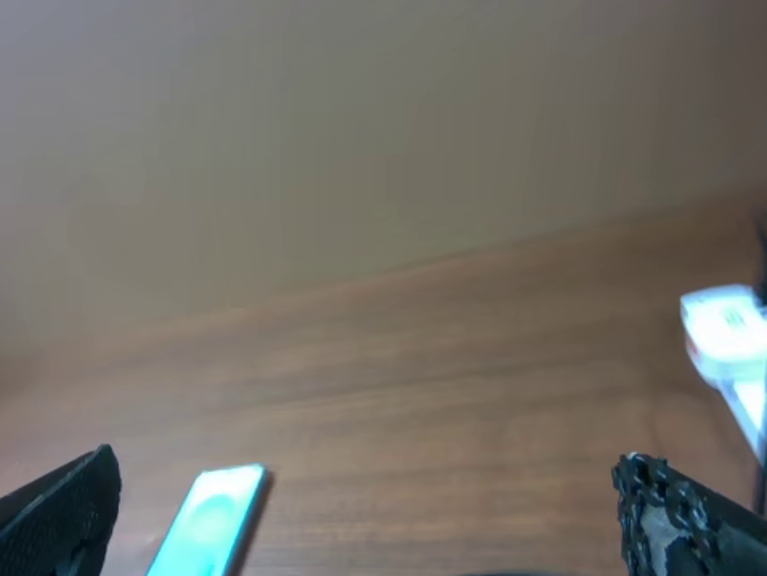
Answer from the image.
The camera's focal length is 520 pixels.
In the gripper's frame, what is the left/right and up/down move toward the phone at (202, 552)? 0.121 m left and 0.256 m down should do it.
Could you estimate how far the phone at (202, 552) is from the camera? Maybe 0.371 m.
